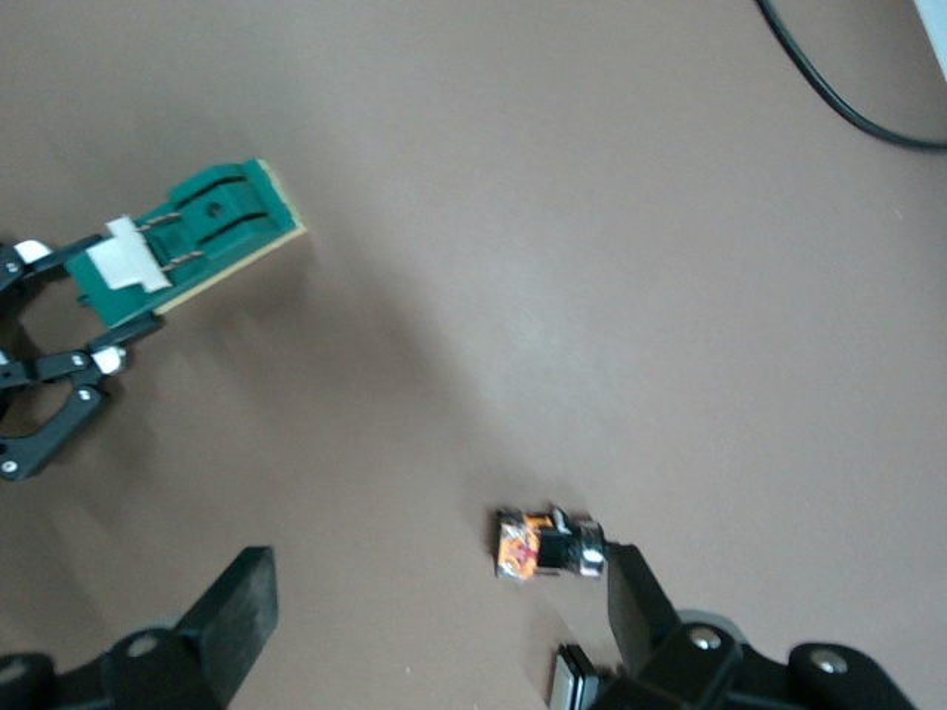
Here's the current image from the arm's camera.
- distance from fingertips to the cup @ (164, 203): can't see any cup
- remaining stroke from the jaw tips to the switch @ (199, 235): 0.15 m
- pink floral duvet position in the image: can't see any pink floral duvet
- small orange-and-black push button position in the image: (540, 543)
